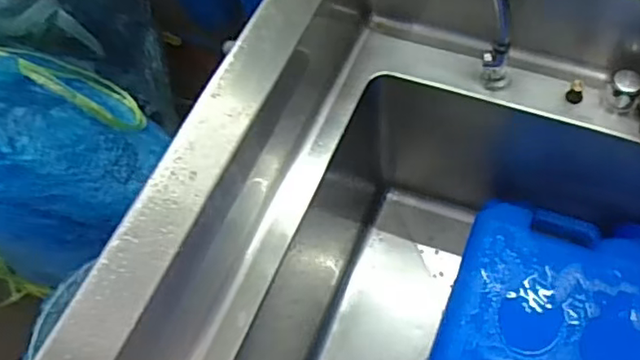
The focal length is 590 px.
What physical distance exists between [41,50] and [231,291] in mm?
492

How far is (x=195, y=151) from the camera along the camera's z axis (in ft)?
1.779

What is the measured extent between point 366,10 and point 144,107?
411mm

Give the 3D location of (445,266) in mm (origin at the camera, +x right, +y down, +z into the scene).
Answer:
(202, 138, 916)

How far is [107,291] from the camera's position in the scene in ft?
1.586

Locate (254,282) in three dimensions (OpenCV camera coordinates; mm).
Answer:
(-63, 106, 633)

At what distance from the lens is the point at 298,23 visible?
630 millimetres

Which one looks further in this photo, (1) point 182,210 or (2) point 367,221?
(2) point 367,221

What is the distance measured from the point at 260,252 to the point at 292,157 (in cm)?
11.6

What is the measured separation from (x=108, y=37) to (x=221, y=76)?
0.507 metres

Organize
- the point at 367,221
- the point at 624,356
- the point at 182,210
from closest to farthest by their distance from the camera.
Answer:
the point at 182,210 → the point at 624,356 → the point at 367,221

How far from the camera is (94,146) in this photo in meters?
0.846

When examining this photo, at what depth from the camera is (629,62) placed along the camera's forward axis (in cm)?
70.0

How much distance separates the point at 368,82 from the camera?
74.8 centimetres

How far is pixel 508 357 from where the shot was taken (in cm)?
67.9

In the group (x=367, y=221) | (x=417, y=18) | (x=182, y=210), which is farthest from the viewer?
(x=367, y=221)

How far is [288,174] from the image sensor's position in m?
0.683

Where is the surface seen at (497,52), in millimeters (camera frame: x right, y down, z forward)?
(212, -152, 681)

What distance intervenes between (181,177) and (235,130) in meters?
0.070

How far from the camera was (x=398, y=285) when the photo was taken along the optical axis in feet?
2.988

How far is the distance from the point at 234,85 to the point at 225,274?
0.644ft

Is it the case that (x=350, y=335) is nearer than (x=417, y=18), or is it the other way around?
(x=417, y=18)
